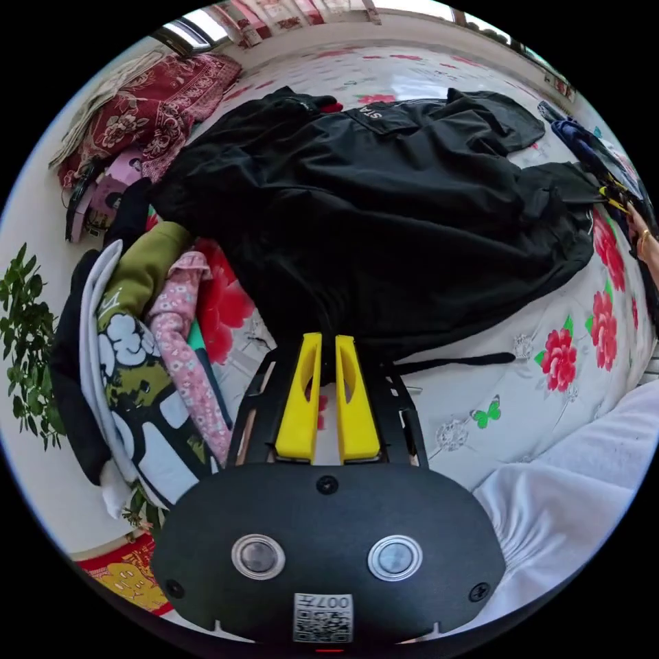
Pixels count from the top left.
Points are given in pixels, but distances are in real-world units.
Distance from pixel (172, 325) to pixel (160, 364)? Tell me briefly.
About 5 centimetres.
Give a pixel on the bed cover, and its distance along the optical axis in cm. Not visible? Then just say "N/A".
(480, 405), 15 centimetres
